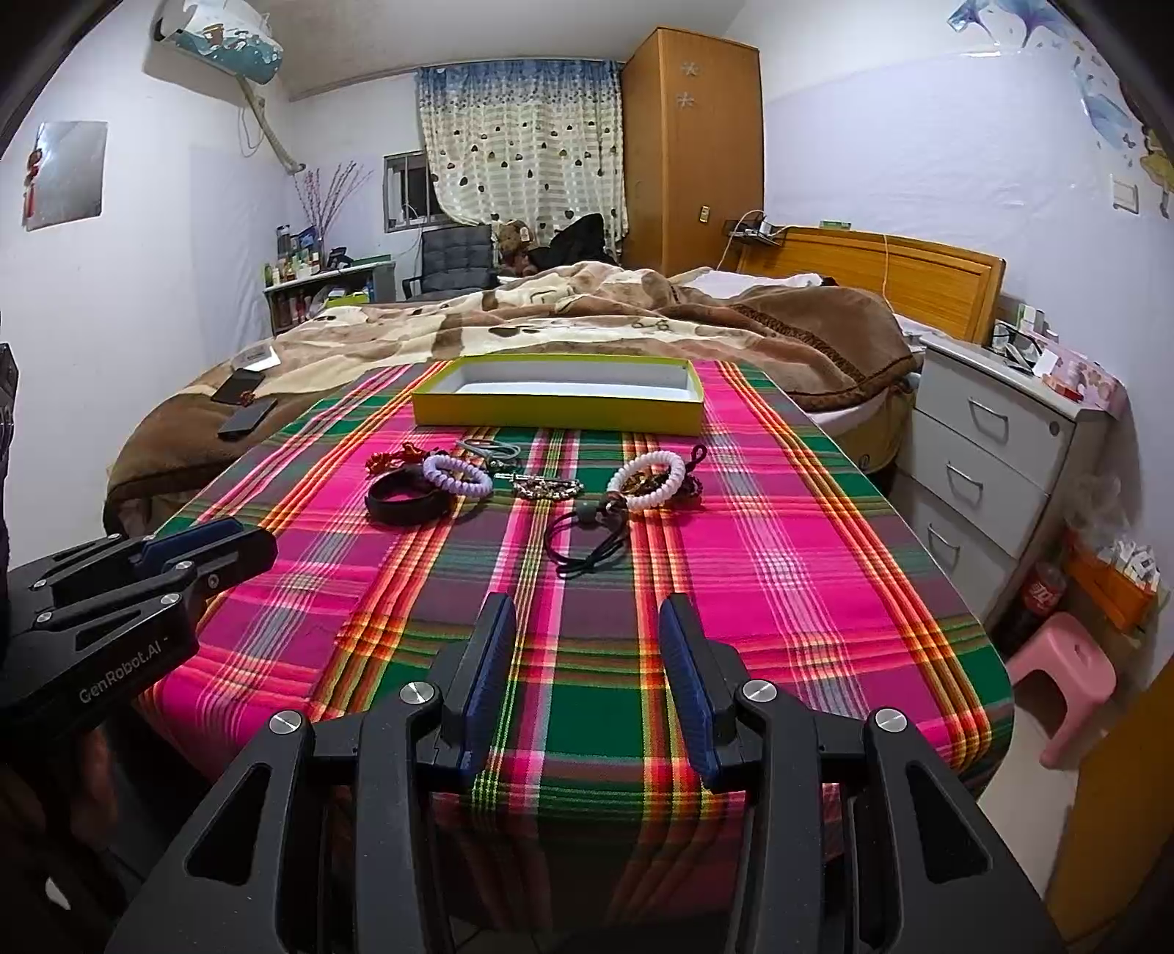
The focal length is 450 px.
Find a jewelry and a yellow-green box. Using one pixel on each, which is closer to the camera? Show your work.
Jewelry: pixel (438, 468), depth ≈ 31.1 cm
Yellow-green box: pixel (569, 402), depth ≈ 39.8 cm
Compare the depths: 31.1 < 39.8
Closer: jewelry
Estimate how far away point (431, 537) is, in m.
0.27
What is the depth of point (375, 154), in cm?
204.4
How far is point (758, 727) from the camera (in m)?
0.07
